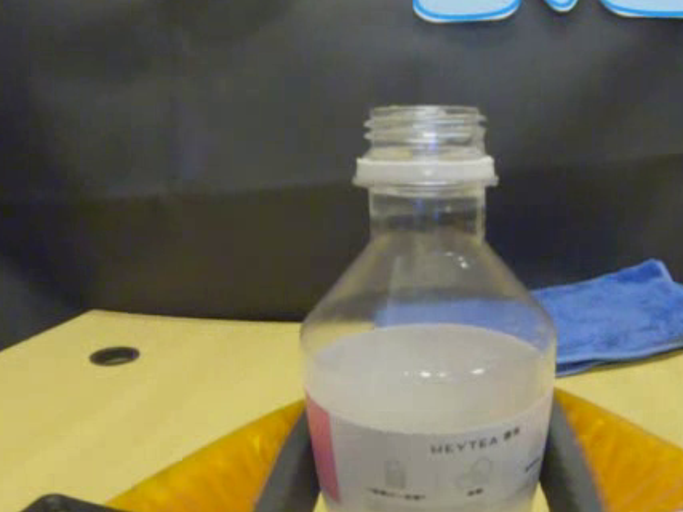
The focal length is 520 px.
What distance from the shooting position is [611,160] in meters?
0.520

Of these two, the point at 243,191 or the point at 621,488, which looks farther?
the point at 243,191

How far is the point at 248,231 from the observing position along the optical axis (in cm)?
61.0

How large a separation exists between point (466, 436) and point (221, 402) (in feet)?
1.238

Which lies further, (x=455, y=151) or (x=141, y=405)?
(x=141, y=405)

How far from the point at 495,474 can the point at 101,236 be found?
2.177ft

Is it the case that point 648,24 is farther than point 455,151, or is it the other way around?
point 648,24

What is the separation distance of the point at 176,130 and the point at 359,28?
26.4cm

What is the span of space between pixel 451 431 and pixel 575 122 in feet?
1.735

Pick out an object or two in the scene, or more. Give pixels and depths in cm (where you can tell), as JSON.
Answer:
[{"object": "uncapped clear water bottle", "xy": [429, 375]}, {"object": "wooden table", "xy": [27, 424], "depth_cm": 36.7}]

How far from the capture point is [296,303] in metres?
0.625

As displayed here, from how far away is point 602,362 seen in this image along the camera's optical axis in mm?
416

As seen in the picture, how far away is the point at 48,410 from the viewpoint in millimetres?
397

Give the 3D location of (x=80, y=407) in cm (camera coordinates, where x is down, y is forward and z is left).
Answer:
(16.5, 41.0, 24.1)

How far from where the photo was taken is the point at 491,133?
53.6 centimetres

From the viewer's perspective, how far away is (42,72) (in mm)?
612

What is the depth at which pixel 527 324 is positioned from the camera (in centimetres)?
10.5

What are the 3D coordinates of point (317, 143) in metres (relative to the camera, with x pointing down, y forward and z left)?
(-0.145, 0.570, 0.029)
